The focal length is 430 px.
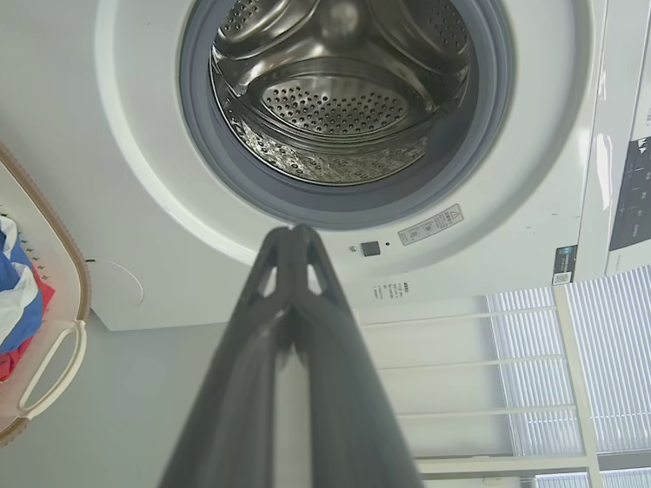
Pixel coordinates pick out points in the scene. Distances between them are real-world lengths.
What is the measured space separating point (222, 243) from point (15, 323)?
9.73 inches

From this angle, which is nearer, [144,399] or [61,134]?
[61,134]

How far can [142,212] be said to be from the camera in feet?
1.75

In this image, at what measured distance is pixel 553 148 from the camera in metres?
0.46

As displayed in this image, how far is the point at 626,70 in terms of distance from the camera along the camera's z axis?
0.40m

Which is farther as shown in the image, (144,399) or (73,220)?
(144,399)

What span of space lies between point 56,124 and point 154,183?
124mm

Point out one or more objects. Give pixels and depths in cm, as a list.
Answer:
- open drum (340, 83): 82.1 cm

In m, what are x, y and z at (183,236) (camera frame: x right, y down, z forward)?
(-0.189, -0.010, 0.559)

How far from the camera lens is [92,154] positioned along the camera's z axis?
480mm

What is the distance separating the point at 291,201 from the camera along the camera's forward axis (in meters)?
0.55

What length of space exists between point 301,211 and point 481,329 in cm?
164.9

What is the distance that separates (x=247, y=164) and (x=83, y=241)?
0.858 feet

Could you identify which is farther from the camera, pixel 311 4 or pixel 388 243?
pixel 311 4

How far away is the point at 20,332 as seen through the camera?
39.5cm

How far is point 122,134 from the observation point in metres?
0.47

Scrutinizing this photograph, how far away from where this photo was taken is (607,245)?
54.4 cm

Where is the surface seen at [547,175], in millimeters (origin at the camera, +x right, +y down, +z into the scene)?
(243, -75, 472)
